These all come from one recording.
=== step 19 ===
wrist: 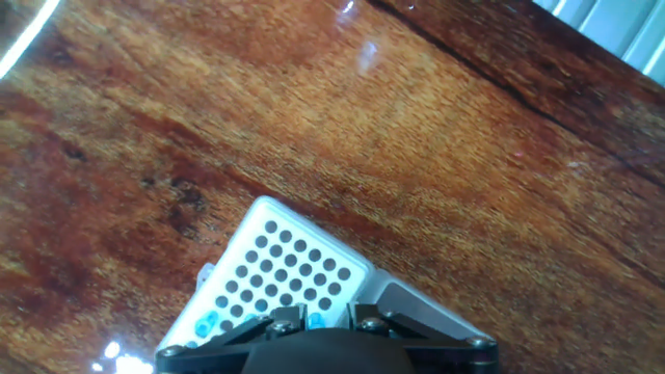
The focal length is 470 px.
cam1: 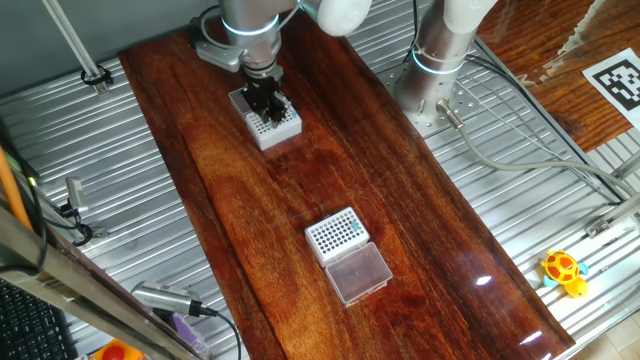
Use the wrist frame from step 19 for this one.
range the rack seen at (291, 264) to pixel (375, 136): 11.5 centimeters.
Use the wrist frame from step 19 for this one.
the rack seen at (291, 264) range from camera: 28.1 centimeters.
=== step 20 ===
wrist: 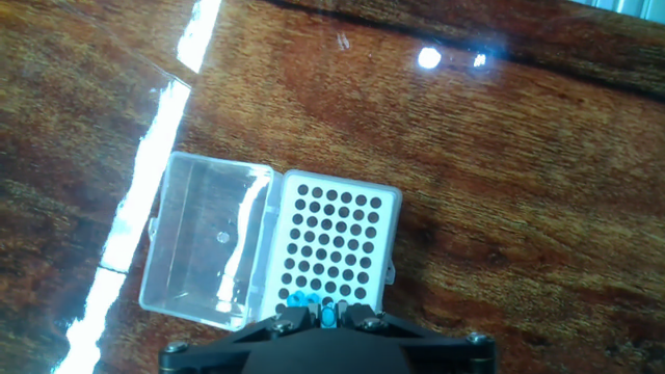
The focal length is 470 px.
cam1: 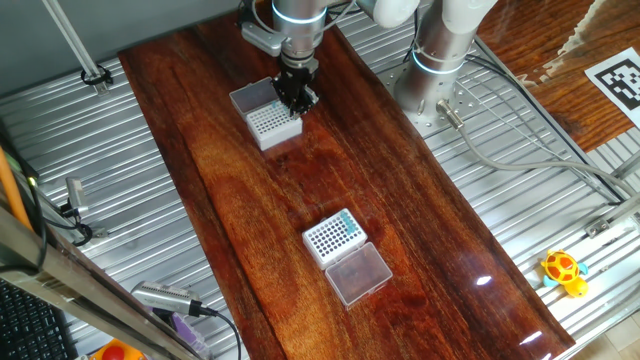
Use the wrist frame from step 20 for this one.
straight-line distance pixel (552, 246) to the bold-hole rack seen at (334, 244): 17.7 centimeters.
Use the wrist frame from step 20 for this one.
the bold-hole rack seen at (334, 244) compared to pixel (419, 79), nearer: The bold-hole rack seen at (334, 244).
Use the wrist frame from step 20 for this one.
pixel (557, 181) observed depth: 37.5 centimeters.
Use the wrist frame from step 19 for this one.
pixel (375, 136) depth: 34.0 centimeters.
